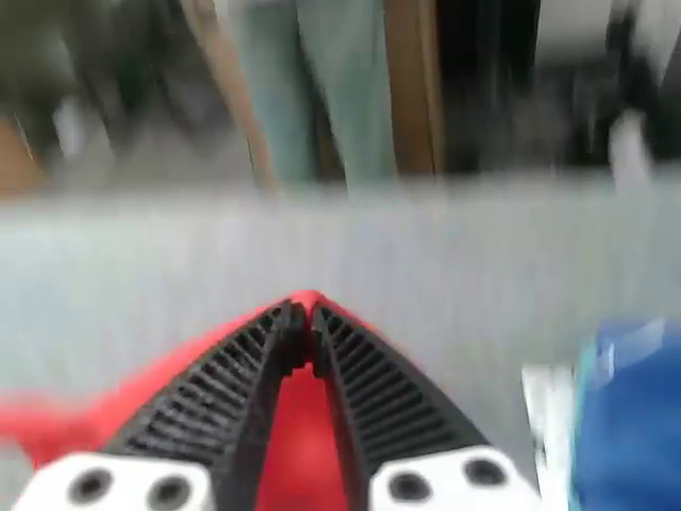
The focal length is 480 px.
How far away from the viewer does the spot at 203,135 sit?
206.4 cm
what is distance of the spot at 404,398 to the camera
9.6 cm
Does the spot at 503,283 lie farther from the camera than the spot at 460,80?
no
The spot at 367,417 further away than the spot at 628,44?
no
